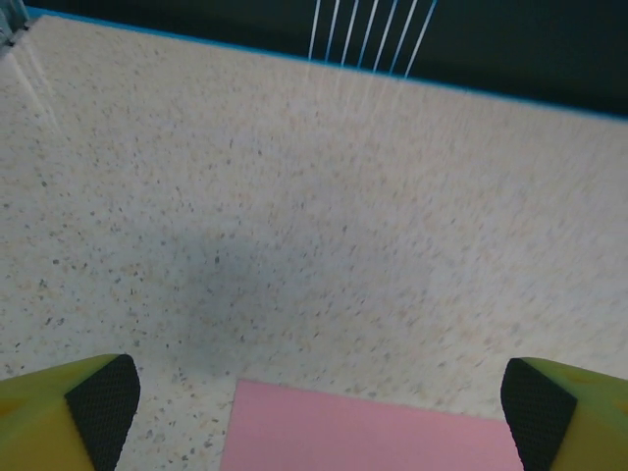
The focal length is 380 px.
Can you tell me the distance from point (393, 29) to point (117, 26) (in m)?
0.289

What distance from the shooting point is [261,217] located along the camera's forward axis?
0.283 m

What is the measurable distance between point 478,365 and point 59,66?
0.424m

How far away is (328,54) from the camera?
42.4cm

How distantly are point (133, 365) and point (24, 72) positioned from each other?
0.364m

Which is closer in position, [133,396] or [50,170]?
[133,396]

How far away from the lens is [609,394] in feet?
0.225

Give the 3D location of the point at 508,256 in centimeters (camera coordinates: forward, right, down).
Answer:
(29.8, 15.3, 1.7)

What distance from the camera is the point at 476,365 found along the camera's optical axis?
24.4 cm

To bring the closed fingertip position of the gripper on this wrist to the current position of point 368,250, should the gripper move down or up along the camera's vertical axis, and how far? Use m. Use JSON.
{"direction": "up", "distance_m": 0.023}

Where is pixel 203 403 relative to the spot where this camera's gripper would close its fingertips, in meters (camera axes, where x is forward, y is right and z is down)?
(0.115, -0.062, 0.058)

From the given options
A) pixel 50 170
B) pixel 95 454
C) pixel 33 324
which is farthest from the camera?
pixel 50 170

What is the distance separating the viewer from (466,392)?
234 millimetres

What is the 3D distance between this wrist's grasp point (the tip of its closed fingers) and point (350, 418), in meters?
0.142

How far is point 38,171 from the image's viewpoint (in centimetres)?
27.6

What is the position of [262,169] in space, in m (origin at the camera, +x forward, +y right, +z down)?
(0.310, -0.042, -0.053)

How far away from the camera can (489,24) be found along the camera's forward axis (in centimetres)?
39.1

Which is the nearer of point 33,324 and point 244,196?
point 33,324

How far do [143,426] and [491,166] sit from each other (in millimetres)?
341

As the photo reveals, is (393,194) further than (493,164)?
No

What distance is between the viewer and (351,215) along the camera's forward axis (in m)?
0.297

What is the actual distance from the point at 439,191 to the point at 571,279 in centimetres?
12.2

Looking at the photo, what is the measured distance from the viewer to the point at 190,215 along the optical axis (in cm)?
27.5

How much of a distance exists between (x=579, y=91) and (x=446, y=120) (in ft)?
0.619

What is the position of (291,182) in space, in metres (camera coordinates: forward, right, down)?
(0.307, -0.018, -0.042)

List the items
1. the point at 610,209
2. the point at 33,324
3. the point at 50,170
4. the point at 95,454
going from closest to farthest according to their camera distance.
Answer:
the point at 95,454 → the point at 33,324 → the point at 50,170 → the point at 610,209

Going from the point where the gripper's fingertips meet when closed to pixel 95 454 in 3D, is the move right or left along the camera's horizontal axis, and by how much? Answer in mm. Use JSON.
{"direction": "left", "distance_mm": 46}
